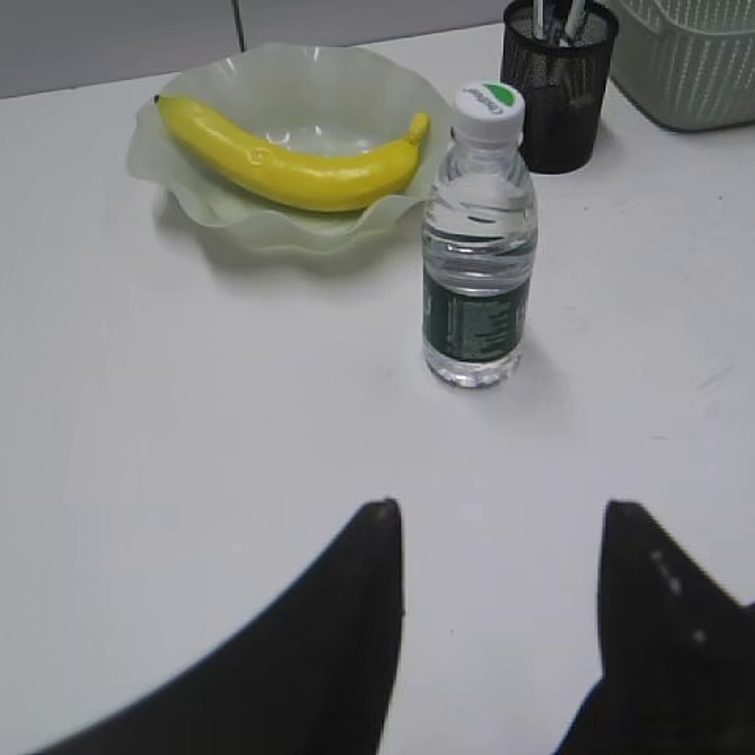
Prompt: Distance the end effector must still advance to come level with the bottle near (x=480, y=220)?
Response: 261 mm

